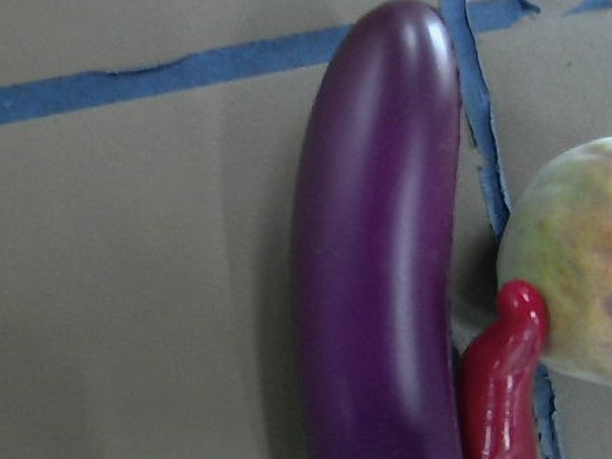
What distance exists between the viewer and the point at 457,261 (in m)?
0.20

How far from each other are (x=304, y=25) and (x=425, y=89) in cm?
5.5

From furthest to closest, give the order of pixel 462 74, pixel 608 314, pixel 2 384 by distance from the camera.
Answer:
1. pixel 462 74
2. pixel 2 384
3. pixel 608 314

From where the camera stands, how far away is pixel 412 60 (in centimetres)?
15.3

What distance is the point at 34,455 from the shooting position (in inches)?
6.87

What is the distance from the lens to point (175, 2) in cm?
18.3

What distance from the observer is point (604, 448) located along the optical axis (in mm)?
213

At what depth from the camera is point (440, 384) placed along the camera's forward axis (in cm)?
16.1

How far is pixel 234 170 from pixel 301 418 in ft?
0.25

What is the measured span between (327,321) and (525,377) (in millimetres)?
53

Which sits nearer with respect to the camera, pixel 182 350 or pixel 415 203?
pixel 415 203

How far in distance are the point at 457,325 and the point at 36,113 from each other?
0.14 metres

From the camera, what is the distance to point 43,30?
17.6 centimetres

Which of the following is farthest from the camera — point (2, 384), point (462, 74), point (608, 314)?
point (462, 74)

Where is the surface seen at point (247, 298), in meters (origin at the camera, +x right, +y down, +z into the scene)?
(-0.017, 0.020, 0.187)

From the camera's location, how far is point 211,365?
185 mm

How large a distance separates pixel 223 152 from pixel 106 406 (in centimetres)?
7.9

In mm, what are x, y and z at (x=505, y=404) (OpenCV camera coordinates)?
(52, 46, 166)

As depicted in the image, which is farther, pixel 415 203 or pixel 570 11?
pixel 570 11

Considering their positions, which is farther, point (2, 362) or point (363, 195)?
point (2, 362)

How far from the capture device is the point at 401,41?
15.3 cm

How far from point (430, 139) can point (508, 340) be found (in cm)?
5.3

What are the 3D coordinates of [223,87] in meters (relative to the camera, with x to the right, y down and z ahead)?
(-0.024, -0.042, 0.186)
